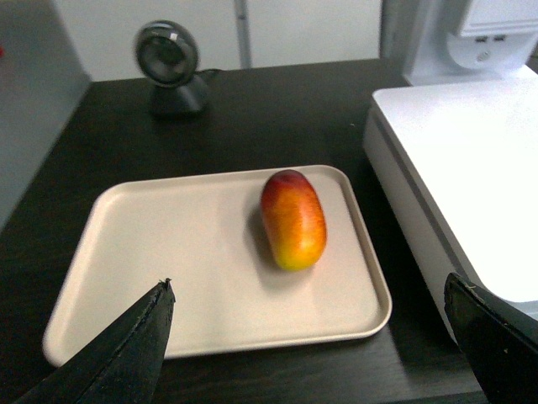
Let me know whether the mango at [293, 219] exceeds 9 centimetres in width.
no
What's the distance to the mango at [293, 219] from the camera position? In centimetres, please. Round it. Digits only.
31
